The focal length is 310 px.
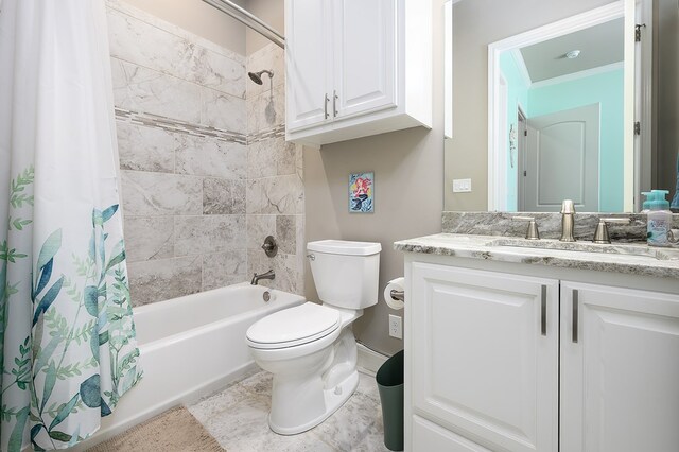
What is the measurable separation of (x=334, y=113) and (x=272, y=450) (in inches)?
61.8

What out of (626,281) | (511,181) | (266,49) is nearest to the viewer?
(626,281)

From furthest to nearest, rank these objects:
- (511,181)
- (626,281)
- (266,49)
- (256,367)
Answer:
(266,49)
(256,367)
(511,181)
(626,281)

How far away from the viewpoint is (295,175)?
2256mm

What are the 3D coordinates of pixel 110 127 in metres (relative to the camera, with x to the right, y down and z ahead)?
(-1.00, -0.43, 1.34)

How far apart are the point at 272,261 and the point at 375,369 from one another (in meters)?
1.09

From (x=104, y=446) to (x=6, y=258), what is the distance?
864 millimetres

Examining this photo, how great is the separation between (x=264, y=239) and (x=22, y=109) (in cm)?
157

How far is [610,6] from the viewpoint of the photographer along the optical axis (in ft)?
3.84

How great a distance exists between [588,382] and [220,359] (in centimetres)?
162

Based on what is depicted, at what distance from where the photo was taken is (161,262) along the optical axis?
210 centimetres

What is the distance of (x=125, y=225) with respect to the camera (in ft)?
6.30

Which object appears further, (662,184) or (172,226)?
(172,226)

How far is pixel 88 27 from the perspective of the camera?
1.16 meters

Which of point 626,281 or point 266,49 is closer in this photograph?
point 626,281

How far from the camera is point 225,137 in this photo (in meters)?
2.45

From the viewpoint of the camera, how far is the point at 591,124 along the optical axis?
1.22m

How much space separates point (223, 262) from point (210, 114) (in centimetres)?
115

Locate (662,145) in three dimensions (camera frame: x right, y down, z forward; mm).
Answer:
(1161, -288, 1103)

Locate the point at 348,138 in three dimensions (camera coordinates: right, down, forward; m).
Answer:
(0.06, -0.54, 1.88)

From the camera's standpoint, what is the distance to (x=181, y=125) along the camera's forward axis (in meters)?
2.18

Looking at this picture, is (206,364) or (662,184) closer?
(662,184)

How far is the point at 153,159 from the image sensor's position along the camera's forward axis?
2.05 metres
